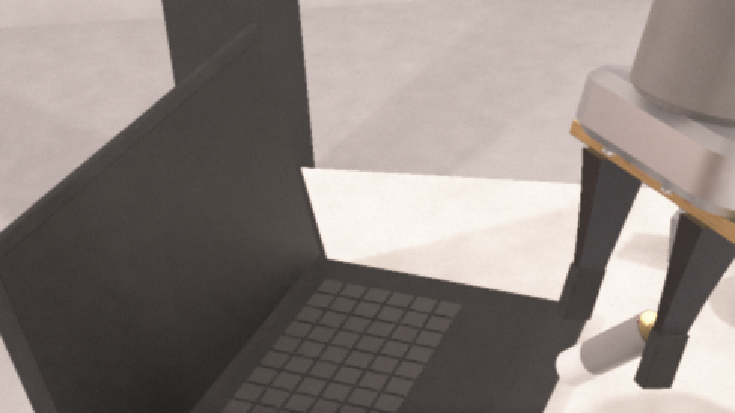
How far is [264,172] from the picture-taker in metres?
0.973

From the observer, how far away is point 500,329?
958mm

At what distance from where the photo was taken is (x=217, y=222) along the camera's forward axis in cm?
91.9

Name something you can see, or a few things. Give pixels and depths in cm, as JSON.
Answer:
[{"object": "laptop", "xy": [261, 365], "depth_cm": 94.1}, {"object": "battery", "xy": [606, 350], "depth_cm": 47.7}]

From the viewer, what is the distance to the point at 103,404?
80.8 centimetres

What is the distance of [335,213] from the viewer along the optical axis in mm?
1135

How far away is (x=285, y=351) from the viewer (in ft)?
3.123
